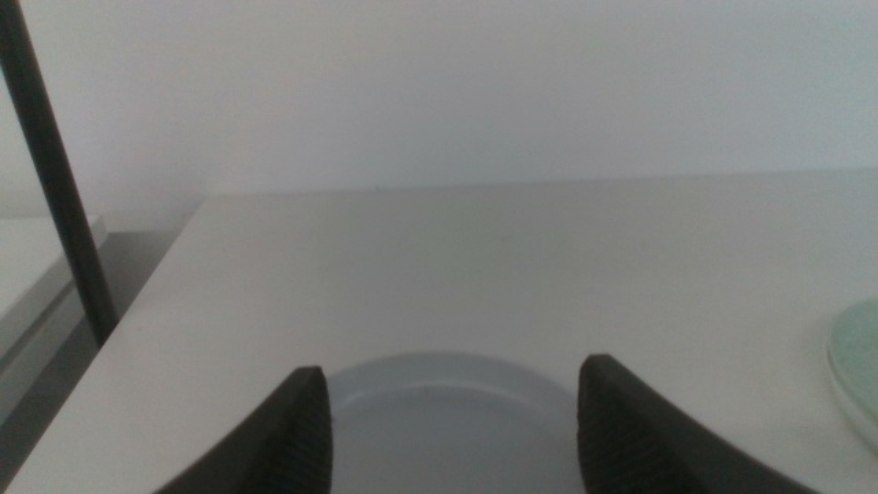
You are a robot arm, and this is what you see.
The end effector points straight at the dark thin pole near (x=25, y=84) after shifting 10 in to the left and 1 in up.
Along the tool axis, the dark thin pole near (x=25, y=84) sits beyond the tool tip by 11 in.
